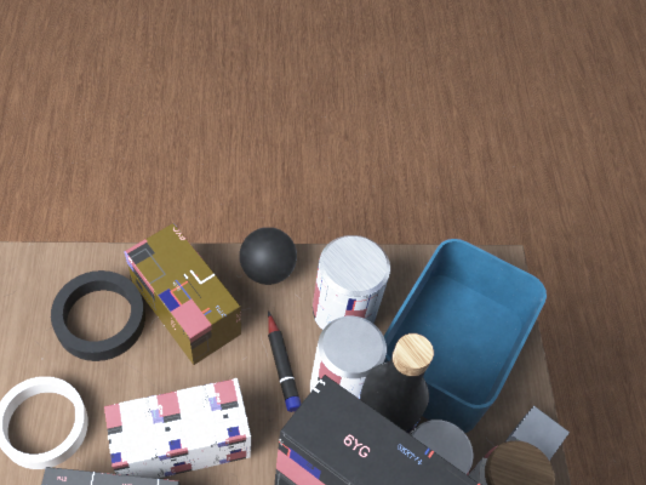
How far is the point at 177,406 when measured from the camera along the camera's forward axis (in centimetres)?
75.4

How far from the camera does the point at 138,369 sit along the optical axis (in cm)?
84.8

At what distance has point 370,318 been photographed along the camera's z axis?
860mm

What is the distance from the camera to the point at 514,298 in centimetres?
90.4

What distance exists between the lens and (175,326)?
2.711 feet

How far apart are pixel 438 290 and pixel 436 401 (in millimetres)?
165

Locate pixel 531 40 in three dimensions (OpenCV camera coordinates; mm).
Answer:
(619, -601, 2395)

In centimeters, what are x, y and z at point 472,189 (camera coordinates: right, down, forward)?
(38.9, -13.8, 208.5)

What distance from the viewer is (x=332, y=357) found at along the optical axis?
2.440ft

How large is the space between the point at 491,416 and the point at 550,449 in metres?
0.076

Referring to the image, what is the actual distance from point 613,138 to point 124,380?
1.762m

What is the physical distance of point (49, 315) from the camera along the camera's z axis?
2.861ft

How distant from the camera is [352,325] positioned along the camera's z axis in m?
0.763

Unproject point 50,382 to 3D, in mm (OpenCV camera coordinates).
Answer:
(-289, 149, 806)

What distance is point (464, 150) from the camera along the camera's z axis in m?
2.152
